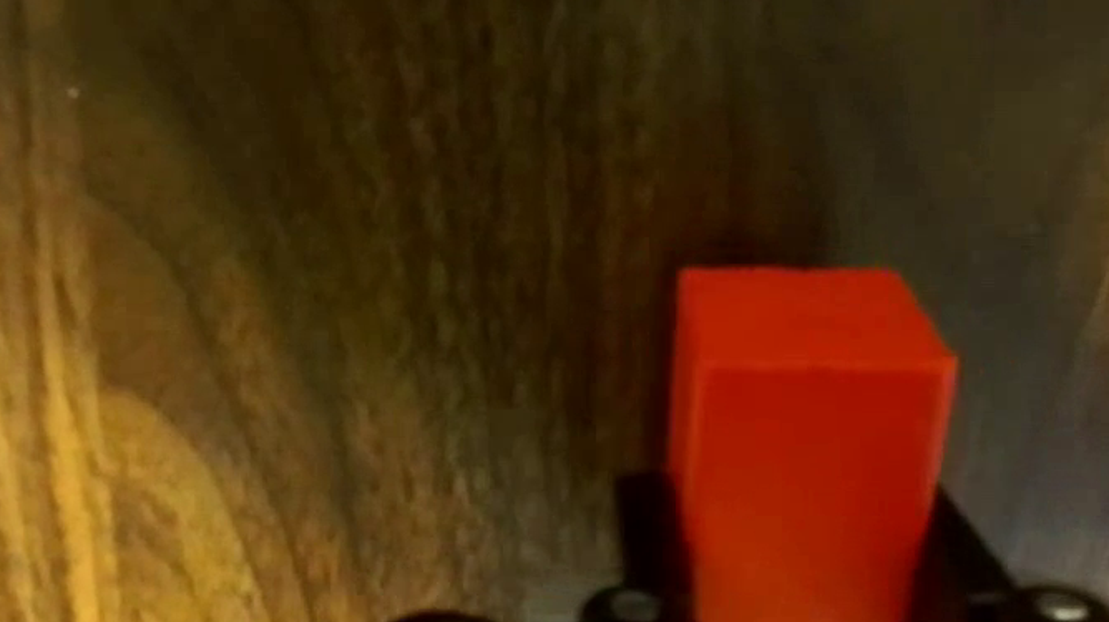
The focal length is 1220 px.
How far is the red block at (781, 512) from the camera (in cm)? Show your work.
Real span ≈ 3.1 cm
Opposite edges: (672, 506), (928, 522)
Span in the image = √((928 − 672)² + (522 − 506)²) = 256 px
Distance = focal length × real span ÷ span in the image = 1220 × 3.1 ÷ 256 = 14.8 cm
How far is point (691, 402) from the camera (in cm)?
13.9
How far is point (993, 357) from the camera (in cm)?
18.1
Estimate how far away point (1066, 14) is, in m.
0.157
